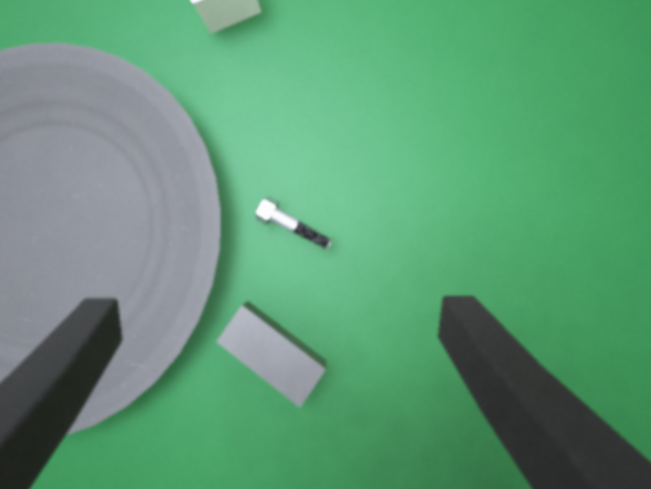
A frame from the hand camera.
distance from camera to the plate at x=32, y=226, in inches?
It's 8.4 in away.

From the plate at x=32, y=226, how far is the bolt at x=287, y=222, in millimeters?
That's roughly 142 mm.

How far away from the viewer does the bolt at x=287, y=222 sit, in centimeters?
Close to 20.6 cm.

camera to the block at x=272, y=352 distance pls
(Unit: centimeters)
I'd say 20.2 cm.

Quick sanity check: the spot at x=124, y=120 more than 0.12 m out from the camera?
yes

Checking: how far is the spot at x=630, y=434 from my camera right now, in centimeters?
It's 21.8 cm away.

